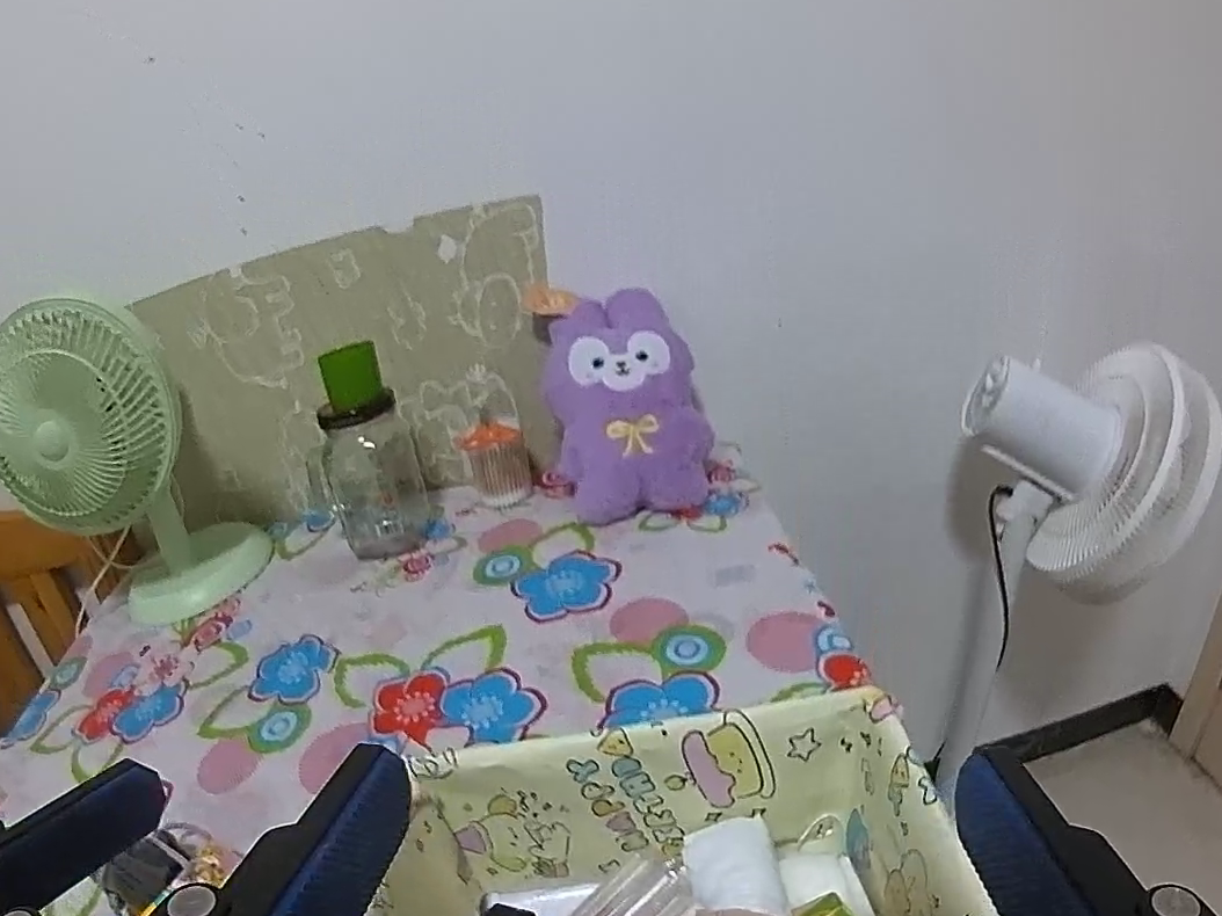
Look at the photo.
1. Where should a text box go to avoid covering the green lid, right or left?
Right
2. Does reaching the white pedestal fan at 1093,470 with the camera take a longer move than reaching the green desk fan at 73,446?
Yes
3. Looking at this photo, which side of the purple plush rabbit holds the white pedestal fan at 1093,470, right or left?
Right
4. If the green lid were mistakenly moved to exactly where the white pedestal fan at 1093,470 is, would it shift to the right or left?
Right
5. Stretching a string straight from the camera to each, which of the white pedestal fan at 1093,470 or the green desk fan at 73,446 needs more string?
The white pedestal fan
